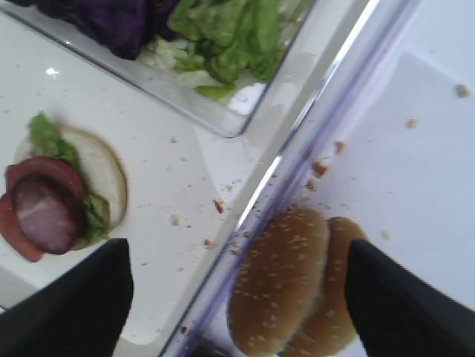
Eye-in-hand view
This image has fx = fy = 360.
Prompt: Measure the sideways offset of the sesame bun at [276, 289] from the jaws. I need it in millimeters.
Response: Right by 19 mm.

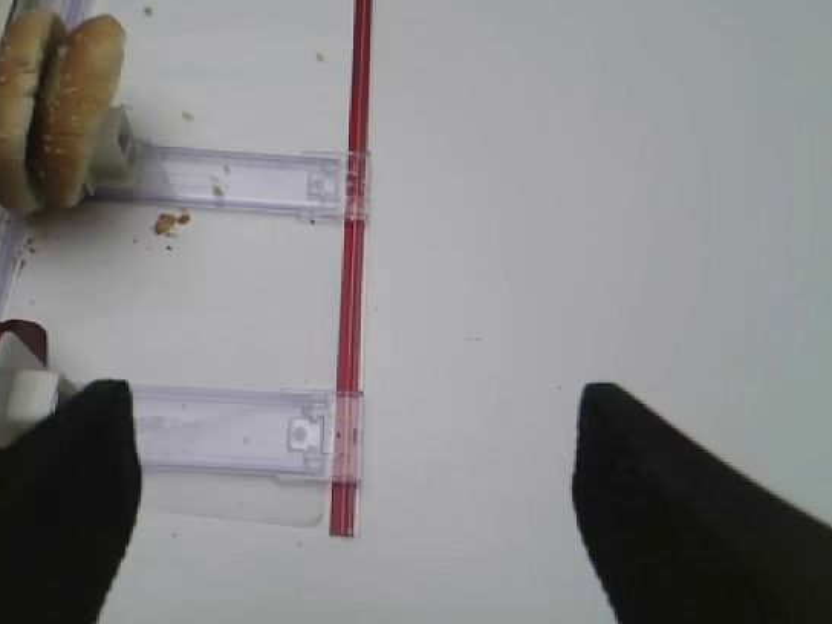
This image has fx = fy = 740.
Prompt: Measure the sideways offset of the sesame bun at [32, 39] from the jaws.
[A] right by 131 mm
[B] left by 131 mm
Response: [B] left by 131 mm

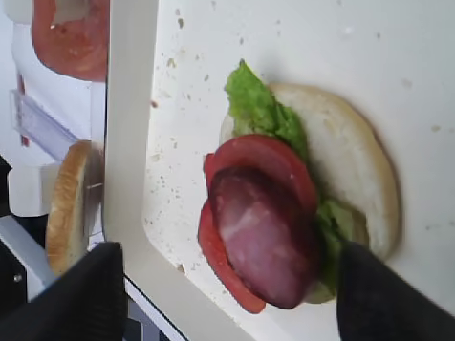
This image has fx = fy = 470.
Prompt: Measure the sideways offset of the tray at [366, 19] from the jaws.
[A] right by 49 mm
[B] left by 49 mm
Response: [A] right by 49 mm

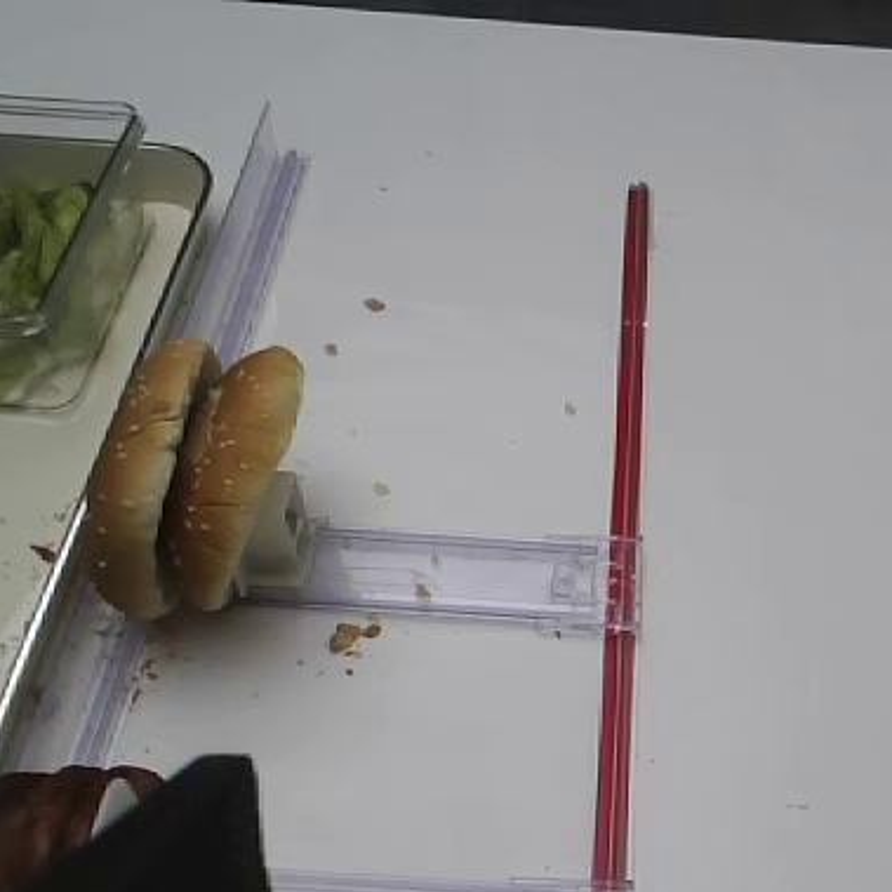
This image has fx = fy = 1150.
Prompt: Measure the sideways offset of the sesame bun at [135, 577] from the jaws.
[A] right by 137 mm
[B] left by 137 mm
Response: [B] left by 137 mm

